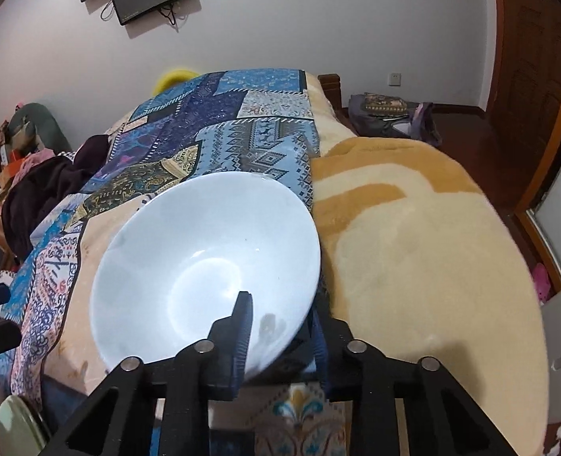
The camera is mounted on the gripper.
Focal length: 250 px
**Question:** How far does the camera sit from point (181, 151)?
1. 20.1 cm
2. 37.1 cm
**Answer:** 2. 37.1 cm

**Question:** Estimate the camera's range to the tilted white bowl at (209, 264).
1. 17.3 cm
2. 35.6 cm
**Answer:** 1. 17.3 cm

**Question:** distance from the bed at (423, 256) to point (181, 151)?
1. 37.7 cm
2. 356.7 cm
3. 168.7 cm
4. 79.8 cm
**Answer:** 1. 37.7 cm

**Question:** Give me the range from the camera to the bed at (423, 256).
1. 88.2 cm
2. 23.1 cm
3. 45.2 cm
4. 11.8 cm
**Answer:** 4. 11.8 cm

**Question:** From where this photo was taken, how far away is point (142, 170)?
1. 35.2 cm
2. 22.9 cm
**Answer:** 1. 35.2 cm

